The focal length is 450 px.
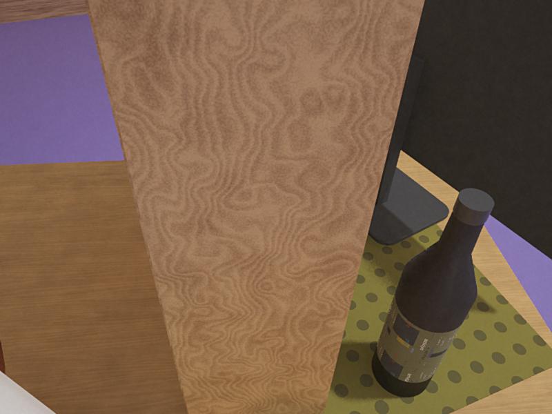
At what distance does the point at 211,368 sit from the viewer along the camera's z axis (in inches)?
17.90

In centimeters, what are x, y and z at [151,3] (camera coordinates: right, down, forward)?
(-5.9, -9.7, 21.3)

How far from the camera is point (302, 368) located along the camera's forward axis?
466mm

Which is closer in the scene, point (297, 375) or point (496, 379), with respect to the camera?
point (297, 375)

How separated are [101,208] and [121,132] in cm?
58.9

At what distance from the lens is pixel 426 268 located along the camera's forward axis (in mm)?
439

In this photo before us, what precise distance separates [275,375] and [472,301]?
0.215 metres

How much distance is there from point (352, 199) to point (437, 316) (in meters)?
0.208

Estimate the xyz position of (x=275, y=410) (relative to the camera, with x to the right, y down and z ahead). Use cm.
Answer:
(0.0, 24.2, 53.2)

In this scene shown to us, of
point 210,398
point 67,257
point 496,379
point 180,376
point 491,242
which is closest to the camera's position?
point 180,376

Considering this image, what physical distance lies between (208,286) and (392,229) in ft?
1.579

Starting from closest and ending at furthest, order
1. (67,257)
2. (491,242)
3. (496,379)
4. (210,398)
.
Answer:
(210,398), (496,379), (67,257), (491,242)

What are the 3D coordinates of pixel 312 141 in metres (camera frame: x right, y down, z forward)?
(0.023, -0.040, 0.273)

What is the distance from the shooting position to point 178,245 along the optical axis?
0.328 metres

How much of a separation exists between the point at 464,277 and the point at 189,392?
312 mm

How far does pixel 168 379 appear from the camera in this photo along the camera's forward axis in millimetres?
575

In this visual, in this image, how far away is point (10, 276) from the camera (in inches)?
27.04

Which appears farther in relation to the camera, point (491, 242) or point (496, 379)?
point (491, 242)

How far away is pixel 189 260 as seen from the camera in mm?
340

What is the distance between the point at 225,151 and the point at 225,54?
0.061 meters

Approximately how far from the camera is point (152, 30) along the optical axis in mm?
222

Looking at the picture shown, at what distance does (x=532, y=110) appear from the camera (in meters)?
0.531

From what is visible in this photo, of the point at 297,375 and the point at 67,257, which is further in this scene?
the point at 67,257
